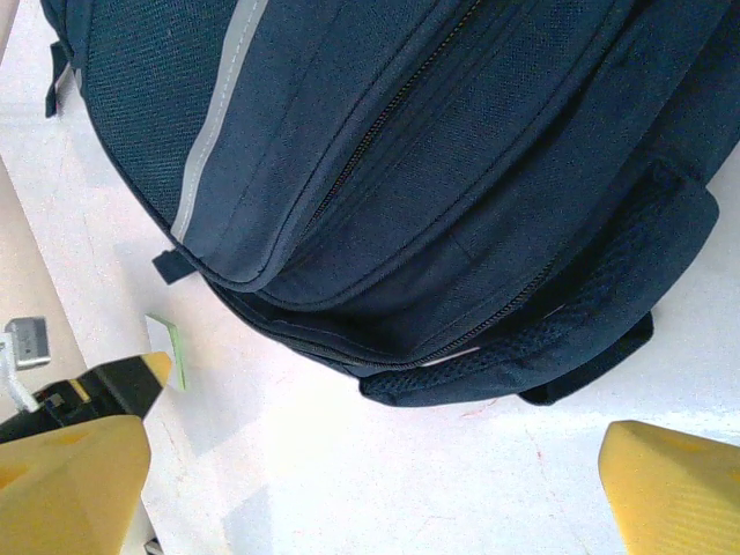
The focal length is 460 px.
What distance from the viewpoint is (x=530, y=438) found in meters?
0.238

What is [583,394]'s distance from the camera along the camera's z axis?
214 millimetres

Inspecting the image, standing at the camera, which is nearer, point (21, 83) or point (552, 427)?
point (552, 427)

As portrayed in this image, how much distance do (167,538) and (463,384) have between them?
2.255 ft

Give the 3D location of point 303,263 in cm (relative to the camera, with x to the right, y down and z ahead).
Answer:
(-2.9, -0.7, 20.5)

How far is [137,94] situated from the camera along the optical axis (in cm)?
21.7

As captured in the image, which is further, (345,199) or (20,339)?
(20,339)

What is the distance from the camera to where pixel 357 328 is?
210 mm

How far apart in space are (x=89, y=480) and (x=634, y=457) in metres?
0.097

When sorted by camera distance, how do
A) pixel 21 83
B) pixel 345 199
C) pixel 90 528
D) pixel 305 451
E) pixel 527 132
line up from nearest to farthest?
pixel 90 528, pixel 527 132, pixel 345 199, pixel 305 451, pixel 21 83

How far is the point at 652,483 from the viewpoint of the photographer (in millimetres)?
79

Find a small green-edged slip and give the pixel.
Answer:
[169, 347]

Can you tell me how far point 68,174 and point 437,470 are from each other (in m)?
0.519

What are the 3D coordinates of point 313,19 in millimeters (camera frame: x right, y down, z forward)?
(-17, -80, 140)

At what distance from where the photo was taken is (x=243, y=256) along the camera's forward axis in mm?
206

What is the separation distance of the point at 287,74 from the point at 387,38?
0.134 ft

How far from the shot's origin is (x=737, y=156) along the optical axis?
0.513 feet

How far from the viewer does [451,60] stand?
129 millimetres
